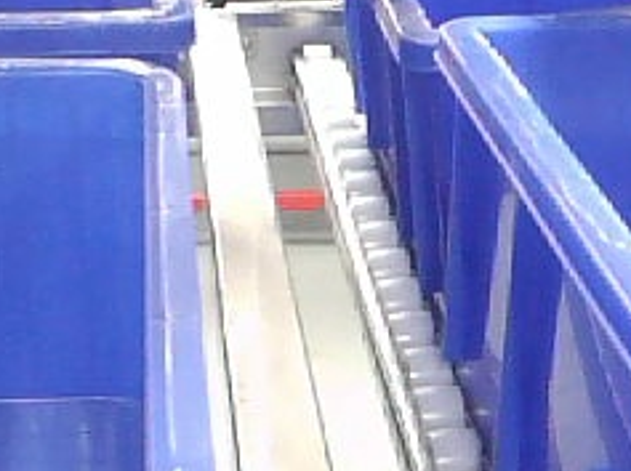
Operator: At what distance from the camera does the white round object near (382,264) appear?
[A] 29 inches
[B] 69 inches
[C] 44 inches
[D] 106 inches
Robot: [A] 29 inches
